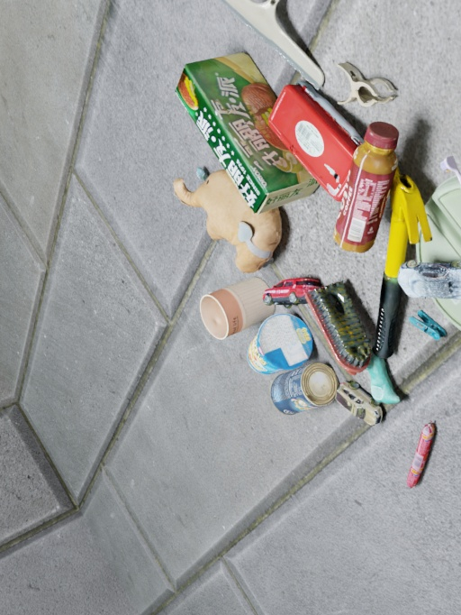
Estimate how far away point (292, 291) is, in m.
1.33
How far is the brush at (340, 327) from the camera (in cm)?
126.8
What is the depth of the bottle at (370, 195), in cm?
106.0
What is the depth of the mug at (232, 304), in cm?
145.9
